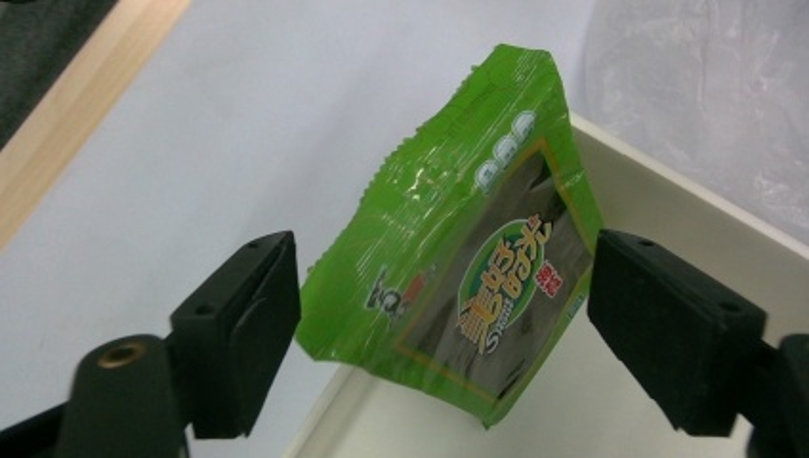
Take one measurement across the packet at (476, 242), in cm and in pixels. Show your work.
True size: about 10.7 cm
Edges: (383, 377), (567, 112)
Apparent size = sqrt((567 - 383)^2 + (377 - 112)^2) = 323 px
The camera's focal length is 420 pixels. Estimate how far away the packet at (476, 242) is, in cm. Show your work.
Depth = focal length * true size / apparent size = 420 * 10.7 / 323 = 13.9 cm
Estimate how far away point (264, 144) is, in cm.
24.5
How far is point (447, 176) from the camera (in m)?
0.12
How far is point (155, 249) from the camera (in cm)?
24.0
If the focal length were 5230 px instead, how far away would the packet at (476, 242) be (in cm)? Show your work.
Depth = focal length * true size / apparent size = 5230 * 10.7 / 323 = 173.3 cm
